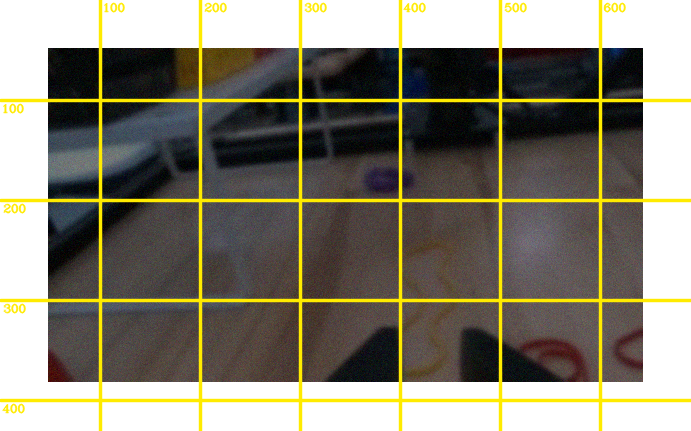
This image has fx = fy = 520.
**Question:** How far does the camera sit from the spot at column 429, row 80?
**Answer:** approximately 61.8 cm

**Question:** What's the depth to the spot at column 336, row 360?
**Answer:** approximately 30.1 cm

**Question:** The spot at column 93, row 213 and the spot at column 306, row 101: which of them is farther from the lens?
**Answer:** the spot at column 306, row 101

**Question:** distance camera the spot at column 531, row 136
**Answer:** approximately 61.3 cm

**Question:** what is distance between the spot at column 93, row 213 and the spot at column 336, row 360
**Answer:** approximately 37.6 cm

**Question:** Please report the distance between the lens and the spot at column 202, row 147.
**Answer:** approximately 33.2 cm

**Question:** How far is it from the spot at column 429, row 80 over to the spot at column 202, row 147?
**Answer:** approximately 36.1 cm

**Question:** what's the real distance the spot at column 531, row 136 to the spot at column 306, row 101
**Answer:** approximately 180.4 cm

